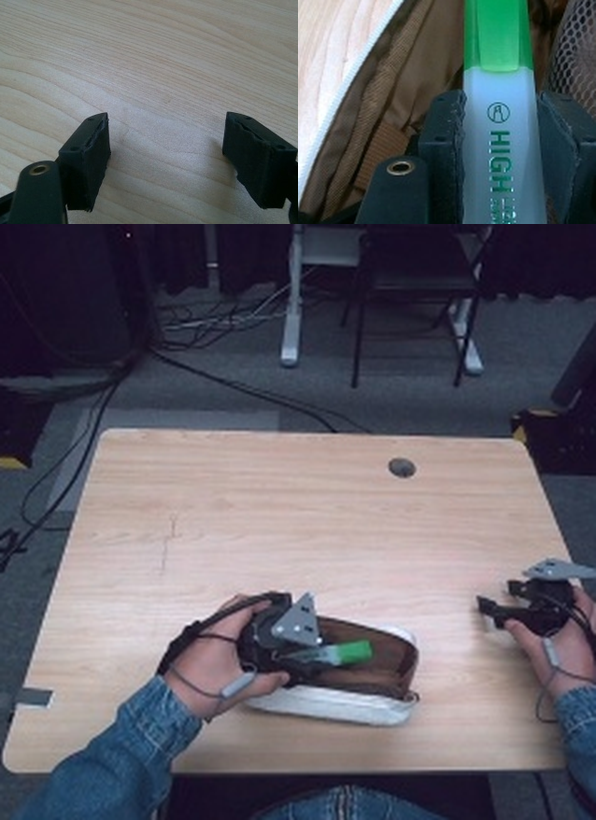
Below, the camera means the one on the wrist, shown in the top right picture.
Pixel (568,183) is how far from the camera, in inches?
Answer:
roughly 3.0 inches
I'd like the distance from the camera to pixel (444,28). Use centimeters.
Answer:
roughly 14.7 centimeters
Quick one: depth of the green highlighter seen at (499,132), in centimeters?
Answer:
roughly 8.7 centimeters
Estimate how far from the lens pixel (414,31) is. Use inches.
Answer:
roughly 5.0 inches
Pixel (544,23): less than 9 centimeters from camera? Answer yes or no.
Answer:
no
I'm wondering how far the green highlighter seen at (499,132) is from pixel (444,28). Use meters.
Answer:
roughly 0.075 meters
